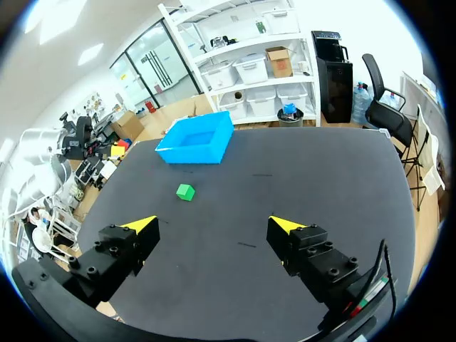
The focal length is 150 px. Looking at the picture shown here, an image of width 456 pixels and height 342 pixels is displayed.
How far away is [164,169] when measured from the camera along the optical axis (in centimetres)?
50.1

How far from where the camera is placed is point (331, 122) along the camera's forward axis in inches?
51.53

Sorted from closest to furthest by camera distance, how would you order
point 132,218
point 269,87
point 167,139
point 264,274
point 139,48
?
point 264,274 < point 132,218 < point 167,139 < point 269,87 < point 139,48

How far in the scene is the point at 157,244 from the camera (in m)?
0.306

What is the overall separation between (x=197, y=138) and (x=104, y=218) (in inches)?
19.87

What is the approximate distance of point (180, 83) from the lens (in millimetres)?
3423

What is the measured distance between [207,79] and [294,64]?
969mm

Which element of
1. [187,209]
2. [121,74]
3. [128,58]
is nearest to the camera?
[187,209]

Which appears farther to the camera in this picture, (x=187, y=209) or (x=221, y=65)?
(x=221, y=65)

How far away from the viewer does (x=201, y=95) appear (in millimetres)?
3219

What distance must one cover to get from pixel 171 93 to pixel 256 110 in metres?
3.144

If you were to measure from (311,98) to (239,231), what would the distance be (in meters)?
1.715

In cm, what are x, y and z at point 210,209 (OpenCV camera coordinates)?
(-2.2, 9.6, 32.9)

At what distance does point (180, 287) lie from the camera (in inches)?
8.65

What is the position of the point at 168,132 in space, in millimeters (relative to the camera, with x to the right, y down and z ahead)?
(-187, -123, 523)

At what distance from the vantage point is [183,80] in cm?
334.5

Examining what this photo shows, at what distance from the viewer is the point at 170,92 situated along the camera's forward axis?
365.7 centimetres

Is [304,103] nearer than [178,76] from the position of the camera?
Yes

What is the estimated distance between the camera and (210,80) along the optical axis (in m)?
1.335

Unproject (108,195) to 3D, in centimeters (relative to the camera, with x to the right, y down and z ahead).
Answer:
(-51.3, 13.3, 55.2)

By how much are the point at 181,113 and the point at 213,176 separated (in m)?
2.855

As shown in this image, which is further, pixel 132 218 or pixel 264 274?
pixel 132 218

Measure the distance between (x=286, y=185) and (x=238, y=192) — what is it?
0.106m
